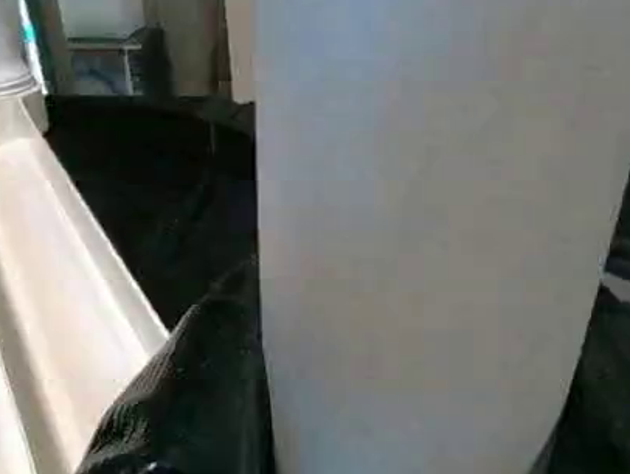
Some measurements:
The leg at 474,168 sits 49 millimeters from the camera.
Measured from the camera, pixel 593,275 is 59 millimeters away.
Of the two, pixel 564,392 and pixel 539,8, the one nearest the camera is pixel 539,8.
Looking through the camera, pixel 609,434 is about 59 millimeters away.
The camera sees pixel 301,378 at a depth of 65 millimeters.
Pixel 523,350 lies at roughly 59 millimeters from the camera.
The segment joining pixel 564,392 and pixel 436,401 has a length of 16 millimeters.
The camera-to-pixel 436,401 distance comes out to 60 millimeters.
